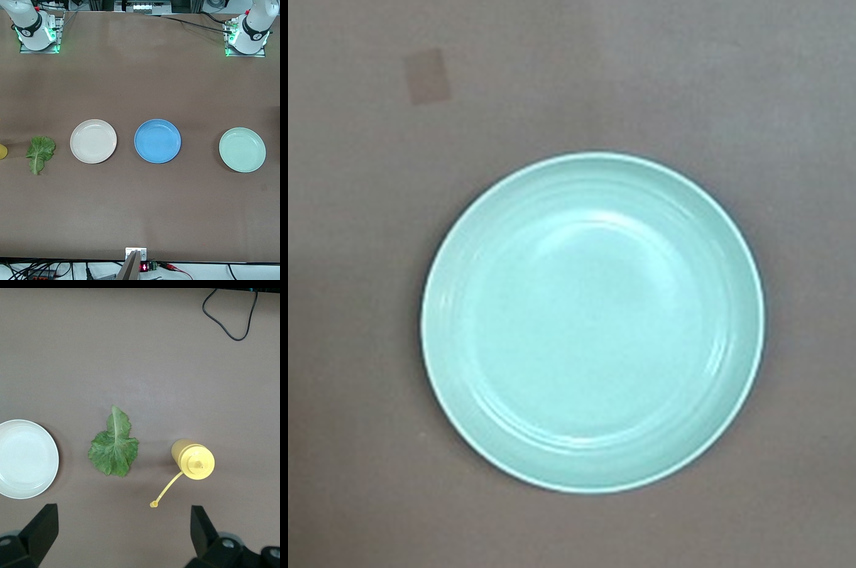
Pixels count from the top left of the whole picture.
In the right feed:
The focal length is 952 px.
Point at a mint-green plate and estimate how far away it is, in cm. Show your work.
Pixel: (590, 319)
Edges: (421, 323), (764, 323)
Span in the image = 764 - 421 = 343 px
Real span: about 19.9 cm
Depth = focal length * real span / span in the image = 952 * 19.9 / 343 = 55.2 cm
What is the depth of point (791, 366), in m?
0.576
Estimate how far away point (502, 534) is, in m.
0.591
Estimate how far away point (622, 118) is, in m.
0.557
